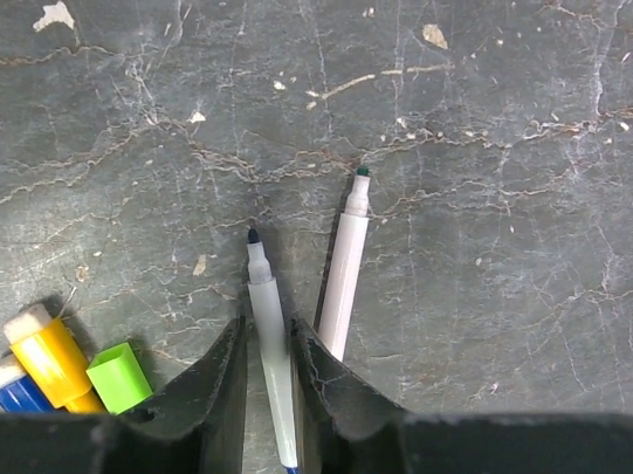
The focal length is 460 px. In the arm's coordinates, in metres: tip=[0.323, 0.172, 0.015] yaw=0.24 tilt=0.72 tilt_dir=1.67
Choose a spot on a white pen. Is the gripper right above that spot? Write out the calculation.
White pen: pixel (263, 286)
Going straight down, the gripper lands at: (269, 333)
Gap right in the image ≈ -0.002 m
Gap up in the image ≈ 0.017 m
Image right, in the arm's axes = (cos(yaw), sin(yaw)) = (cos(0.24), sin(0.24)) = (0.971, 0.238)
Image up, in the arm's axes = (-sin(yaw), cos(yaw)) = (-0.238, 0.971)
Move = gap right · image right + gap up · image up = -0.002 · (0.971, 0.238) + 0.017 · (-0.238, 0.971) = (-0.006, 0.016) m
Goal = tip + move = (0.323, 0.172) + (-0.006, 0.016) = (0.317, 0.188) m
Distance to move = √((-0.006)² + 0.016²) = 0.017 m
Lined up (within 0.02 m)? 0.017 < 0.02, so yes
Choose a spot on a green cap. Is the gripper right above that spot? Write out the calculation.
Green cap: pixel (115, 373)
Going straight down, the gripper lands at: (269, 333)
Gap right in the image ≈ -0.048 m
Gap up in the image ≈ -0.008 m
Image right, in the arm's axes = (cos(yaw), sin(yaw)) = (cos(0.24), sin(0.24)) = (0.971, 0.238)
Image up, in the arm's axes = (-sin(yaw), cos(yaw)) = (-0.238, 0.971)
Move = gap right · image right + gap up · image up = -0.048 · (0.971, 0.238) + (-0.008) · (-0.238, 0.971) = (-0.045, -0.019) m
Goal = tip + move = (0.323, 0.172) + (-0.045, -0.019) = (0.278, 0.153) m
Distance to move = √((-0.045)² + (-0.019)²) = 0.049 m
Lined up (within 0.02 m)? 0.049 ≥ 0.02, so no
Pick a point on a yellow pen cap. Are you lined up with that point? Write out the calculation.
Yellow pen cap: pixel (39, 338)
Going straight down, the gripper lands at: (269, 333)
Gap right in the image ≈ -0.069 m
Gap up in the image ≈ 0.004 m
Image right, in the arm's axes = (cos(yaw), sin(yaw)) = (cos(0.24), sin(0.24)) = (0.971, 0.238)
Image up, in the arm's axes = (-sin(yaw), cos(yaw)) = (-0.238, 0.971)
Move = gap right · image right + gap up · image up = -0.069 · (0.971, 0.238) + 0.004 · (-0.238, 0.971) = (-0.068, -0.013) m
Goal = tip + move = (0.323, 0.172) + (-0.068, -0.013) = (0.255, 0.159) m
Distance to move = √((-0.068)² + (-0.013)²) = 0.069 m
Lined up (within 0.02 m)? 0.069 ≥ 0.02, so no
